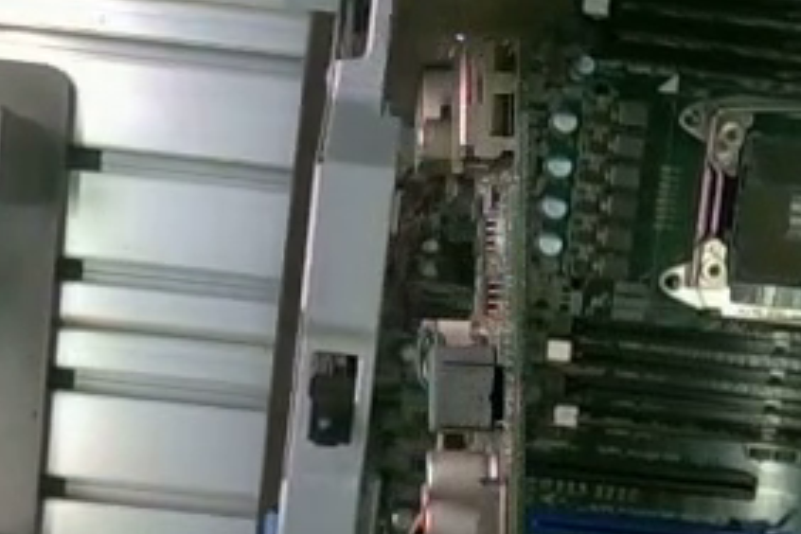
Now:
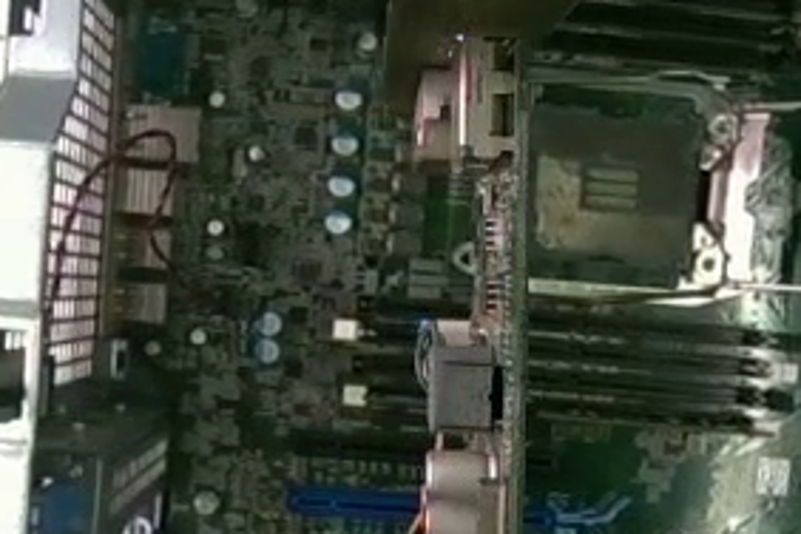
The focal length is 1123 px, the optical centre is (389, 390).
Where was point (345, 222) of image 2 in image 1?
[557, 244]
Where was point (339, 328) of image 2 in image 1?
[553, 349]
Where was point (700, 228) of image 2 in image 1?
out of view
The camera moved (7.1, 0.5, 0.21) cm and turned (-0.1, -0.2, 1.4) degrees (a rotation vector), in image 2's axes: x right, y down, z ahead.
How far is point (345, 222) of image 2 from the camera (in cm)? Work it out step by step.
Match in image 1: (557, 244)
Lens distortion: small
With the camera's turn undone = (557, 244) rotated by (0.1, 0.2, -1.4) degrees = (557, 238)
Shift in x = 557 - 345 = 212 px
Pixels from centre = 557 - 389 = 168 px
Depth = (focal length × move right - pixels from centre × move ahead) / shift = (1123 × 7.1 - 168 × 0.21) / 212 = (7973.3 - 35.28) / 212 = 7938.02 / 212 = 37.4 cm
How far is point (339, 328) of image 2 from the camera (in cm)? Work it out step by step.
Match in image 1: (553, 349)
Lens distortion: small
With the camera's turn undone = (553, 349) rotated by (0.1, 0.2, -1.4) degrees = (556, 343)
Shift in x = 556 - 339 = 217 px
Pixels from centre = 556 - 389 = 167 px
Depth = (focal length × move right - pixels from centre × move ahead) / shift = (1123 × 7.1 - 167 × 0.21) / 217 = (7973.3 - 35.07) / 217 = 7938.23 / 217 = 36.6 cm
